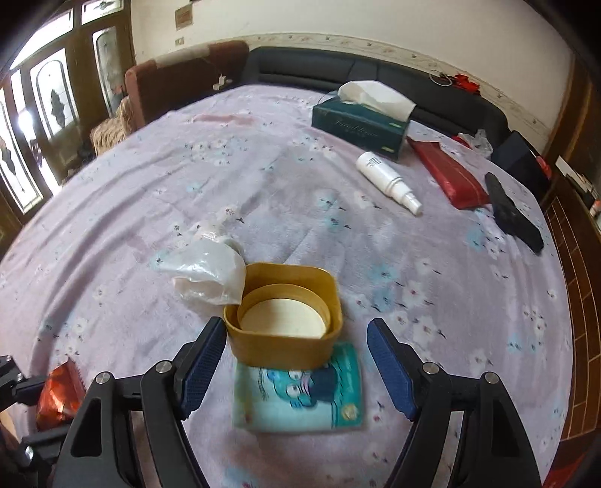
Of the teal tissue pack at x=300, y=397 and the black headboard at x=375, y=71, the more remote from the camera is the black headboard.
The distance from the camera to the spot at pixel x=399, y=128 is 260 mm.
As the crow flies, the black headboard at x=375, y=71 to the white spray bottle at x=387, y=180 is 1247 mm.
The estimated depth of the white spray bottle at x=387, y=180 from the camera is 232 mm.
